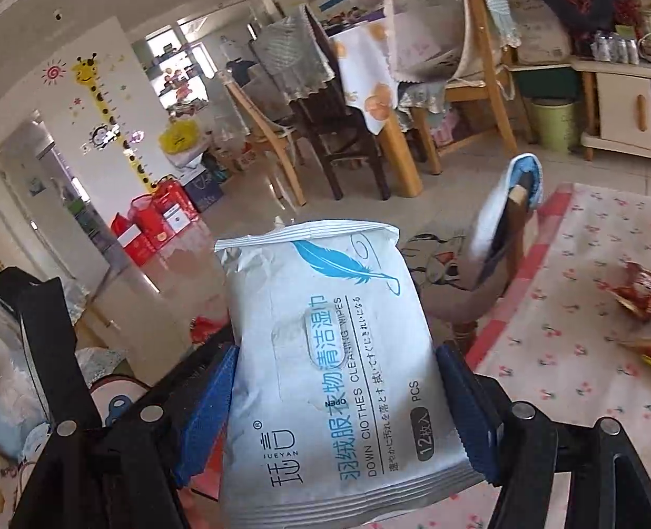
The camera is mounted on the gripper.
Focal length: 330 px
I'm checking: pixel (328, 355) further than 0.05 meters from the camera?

Yes.

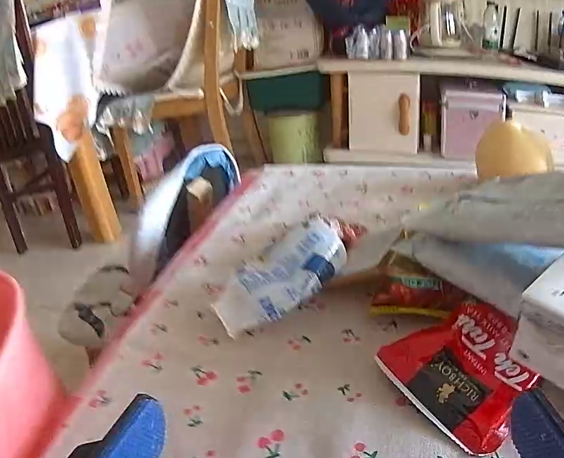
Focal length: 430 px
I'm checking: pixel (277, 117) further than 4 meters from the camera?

No.

